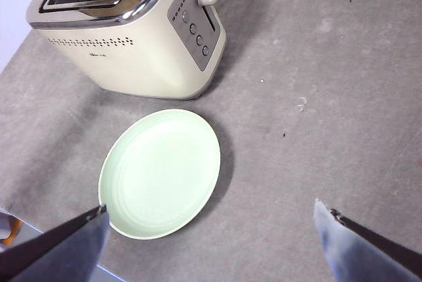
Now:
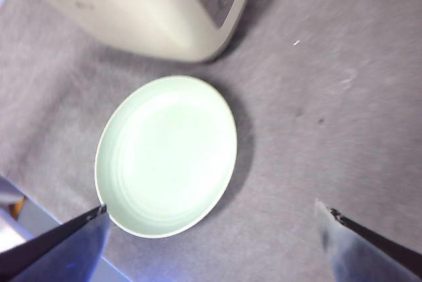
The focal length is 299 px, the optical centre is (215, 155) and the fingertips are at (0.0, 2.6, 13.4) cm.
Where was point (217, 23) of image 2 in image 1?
[201, 68]
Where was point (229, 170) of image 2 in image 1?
[215, 176]
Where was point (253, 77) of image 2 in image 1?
[230, 107]
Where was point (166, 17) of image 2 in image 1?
[164, 62]
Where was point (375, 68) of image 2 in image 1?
[320, 94]
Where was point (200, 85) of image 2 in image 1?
[189, 115]
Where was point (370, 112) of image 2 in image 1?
[319, 125]
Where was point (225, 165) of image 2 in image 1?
[212, 174]
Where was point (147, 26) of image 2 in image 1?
[148, 70]
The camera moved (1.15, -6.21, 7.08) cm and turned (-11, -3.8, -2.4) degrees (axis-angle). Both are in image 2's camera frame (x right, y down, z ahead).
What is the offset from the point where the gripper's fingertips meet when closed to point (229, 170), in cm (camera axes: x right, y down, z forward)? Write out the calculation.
Match in image 1: (215, 176)
Lens distortion: small
With the camera's turn undone = (215, 176) rotated by (11, 3.8, 2.4) degrees = (235, 119)
Shift in y = 119 − 170 = -51 px
Pixels from centre = 119 − 155 = -36 px
Depth = (focal length × move down − pixels from centre × move ahead) / shift = (299 × (-6.21) − (-36) × 7.08) / (-51) = (-1856.79 − (-254.88)) / (-51) = -1601.91 / (-51) = 31.4 cm
Right of the camera = (x − centre x) × depth / focal length = (229 − 215) × 31.4 / 299 = 1.5 cm
Down from the camera = (y − centre y) × depth / focal length = (170 − 155) × 31.4 / 299 = 1.6 cm
Offset = (right, down, depth) − fingertips = (1.5, 1.6, 31.4) − (0.0, 2.6, 13.4) = (1.5, -1.0, 18.0) cm
Would the fingertips close on that exact spot? no
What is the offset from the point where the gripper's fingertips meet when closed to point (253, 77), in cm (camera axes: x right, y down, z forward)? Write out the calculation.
Match in image 1: (230, 107)
Lens distortion: small
With the camera's turn undone = (230, 107) rotated by (11, 3.8, 2.4) degrees = (255, 46)
Shift in y = 46 − 77 = -31 px
Pixels from centre = 46 − 155 = -109 px
Depth = (focal length × move down − pixels from centre × move ahead) / shift = (299 × (-6.21) − (-109) × 7.08) / (-31) = (-1856.79 − (-771.72)) / (-31) = -1085.07 / (-31) = 35.0 cm
Right of the camera = (x − centre x) × depth / focal length = (253 − 215) × 35.0 / 299 = 4.4 cm
Down from the camera = (y − centre y) × depth / focal length = (77 − 155) × 35.0 / 299 = -9.1 cm
Offset = (right, down, depth) − fingertips = (4.4, -9.1, 35.0) − (0.0, 2.6, 13.4) = (4.4, -11.7, 21.6) cm
Would the fingertips close on that exact spot? no
